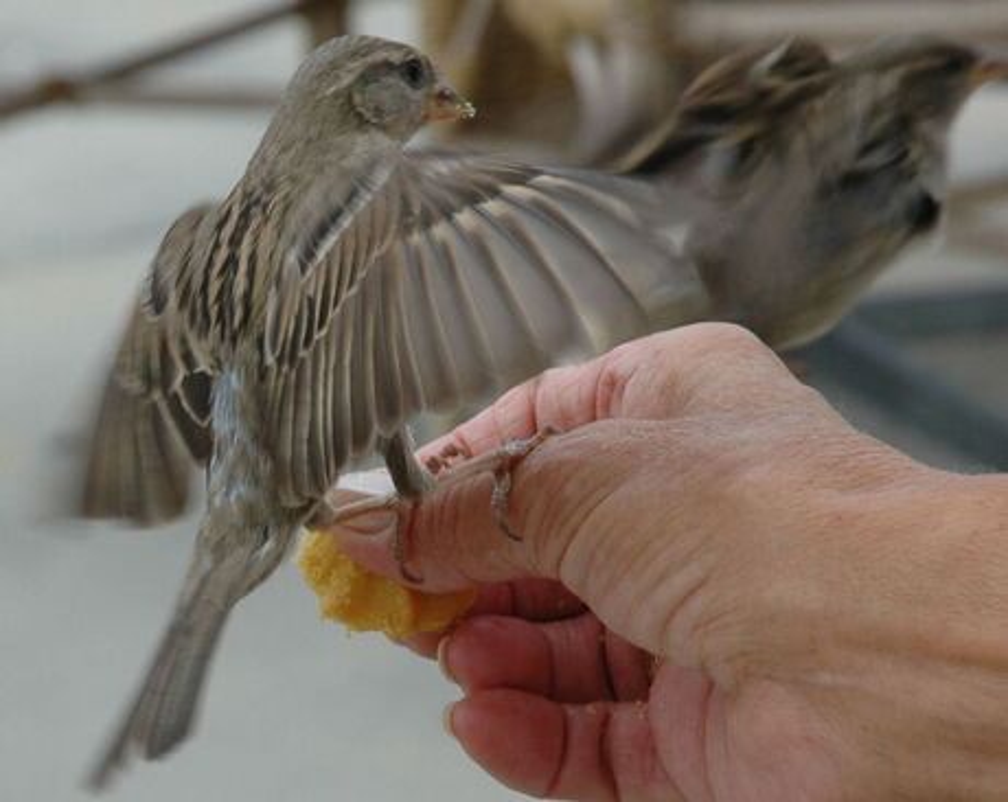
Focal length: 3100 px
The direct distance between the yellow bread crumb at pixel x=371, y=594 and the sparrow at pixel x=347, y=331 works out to 7.1 centimetres.
